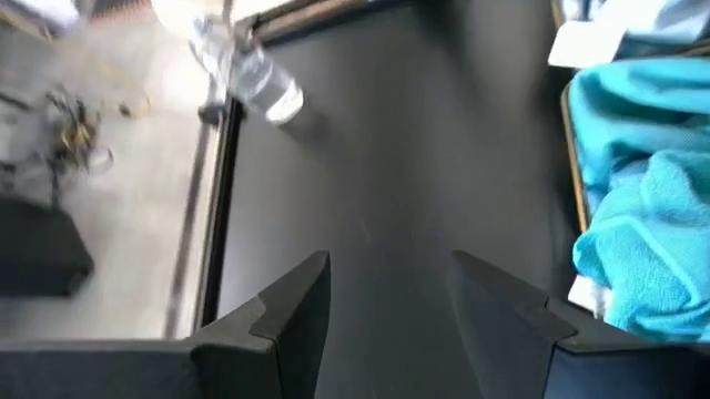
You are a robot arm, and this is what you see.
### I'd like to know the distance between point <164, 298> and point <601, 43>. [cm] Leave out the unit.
195.7

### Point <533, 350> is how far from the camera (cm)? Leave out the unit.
6.4

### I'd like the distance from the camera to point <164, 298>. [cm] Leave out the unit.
175.6

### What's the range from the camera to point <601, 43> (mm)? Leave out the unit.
300

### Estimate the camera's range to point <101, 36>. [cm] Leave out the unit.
285.4

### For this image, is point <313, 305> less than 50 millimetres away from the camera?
No

